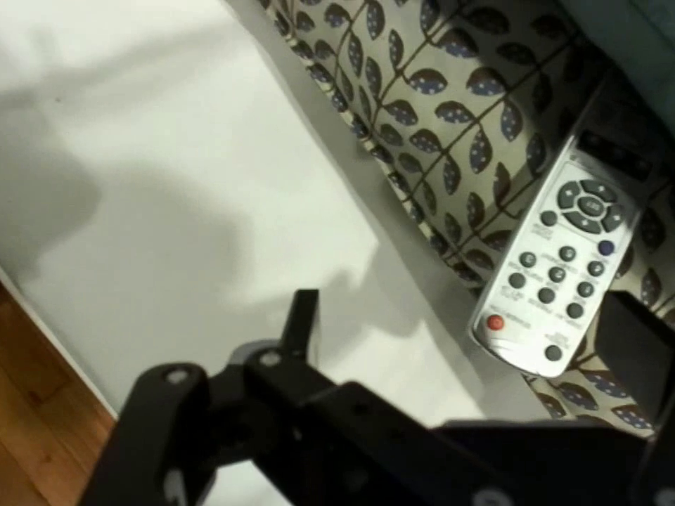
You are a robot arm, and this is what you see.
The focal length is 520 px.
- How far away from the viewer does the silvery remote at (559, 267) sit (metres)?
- It's roughly 0.226 m from the lens.
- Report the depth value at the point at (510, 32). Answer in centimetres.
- About 25.2 cm from the camera.
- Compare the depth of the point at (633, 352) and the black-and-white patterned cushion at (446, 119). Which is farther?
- The black-and-white patterned cushion at (446, 119) is more distant.
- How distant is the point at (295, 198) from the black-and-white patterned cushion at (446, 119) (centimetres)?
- Roughly 13.7 cm in a straight line.
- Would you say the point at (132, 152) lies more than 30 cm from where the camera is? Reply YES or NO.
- YES.
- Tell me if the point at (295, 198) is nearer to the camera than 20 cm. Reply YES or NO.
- NO.
